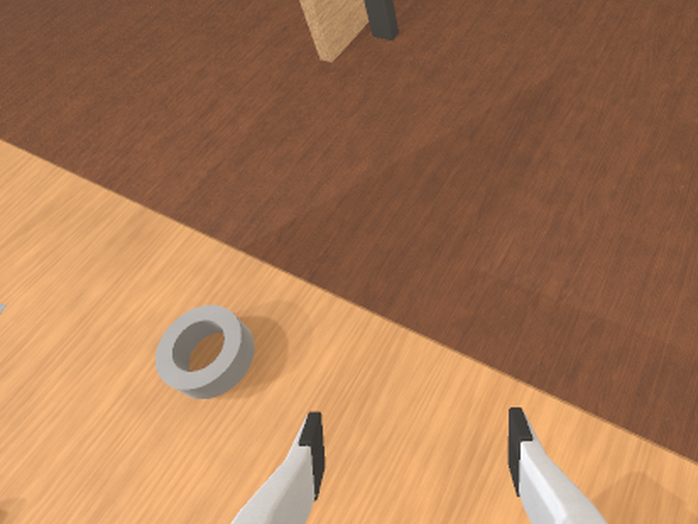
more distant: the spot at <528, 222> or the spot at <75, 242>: The spot at <528, 222>
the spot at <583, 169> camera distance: 1.27 meters
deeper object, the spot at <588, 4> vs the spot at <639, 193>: The spot at <588, 4>
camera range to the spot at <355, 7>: 1.78 meters
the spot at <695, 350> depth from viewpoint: 0.97 meters
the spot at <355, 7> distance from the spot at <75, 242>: 1.68 meters
